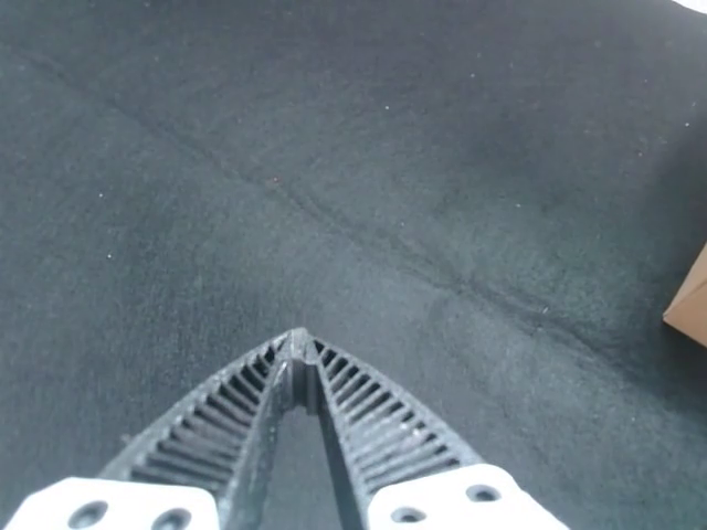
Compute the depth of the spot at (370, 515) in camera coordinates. 2.9 in
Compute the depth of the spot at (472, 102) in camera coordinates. 10.8 in
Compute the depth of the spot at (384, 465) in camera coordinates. 3.3 in
